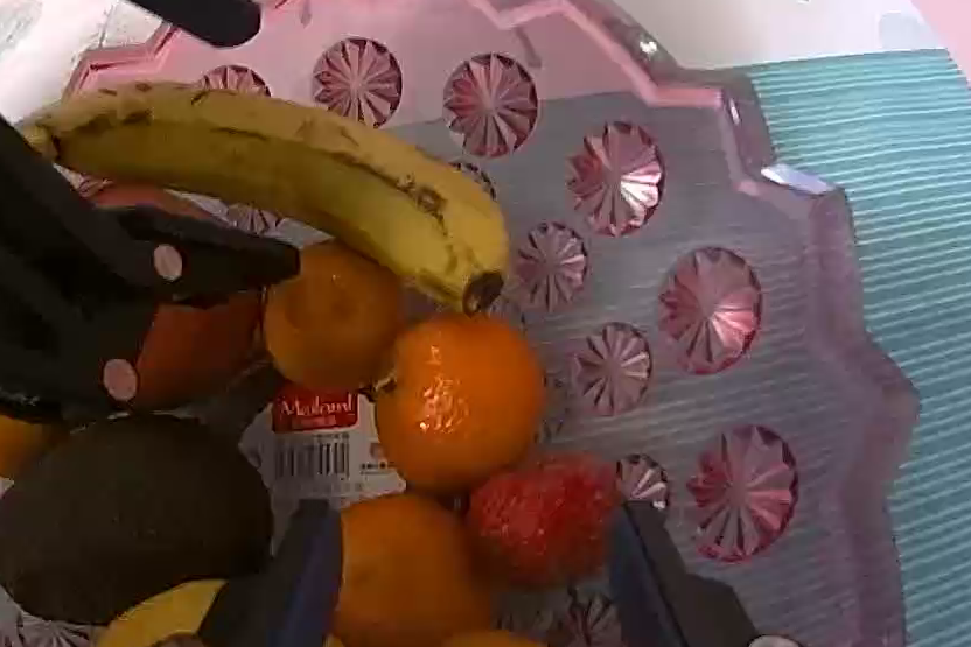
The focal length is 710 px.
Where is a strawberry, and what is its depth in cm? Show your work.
Position in the image: (543, 504)
Edge pixels: (473, 544), (621, 499)
Size in the image = sqrt((621 - 473)^2 + (544 - 499)^2) = 155 px
Physical size ≈ 3.2 cm
Distance from the camera = focal length * physical size / size in the image = 710 * 3.2 / 155 = 14.7 cm
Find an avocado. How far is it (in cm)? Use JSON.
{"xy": [123, 515], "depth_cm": 14.5}
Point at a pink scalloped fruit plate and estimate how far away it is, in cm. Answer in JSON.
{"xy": [800, 346], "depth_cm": 13.4}
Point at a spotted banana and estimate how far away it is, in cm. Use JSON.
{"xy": [286, 166], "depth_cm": 17.7}
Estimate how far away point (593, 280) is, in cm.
18.0
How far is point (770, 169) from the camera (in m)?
0.14
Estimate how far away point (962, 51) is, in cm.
23.3
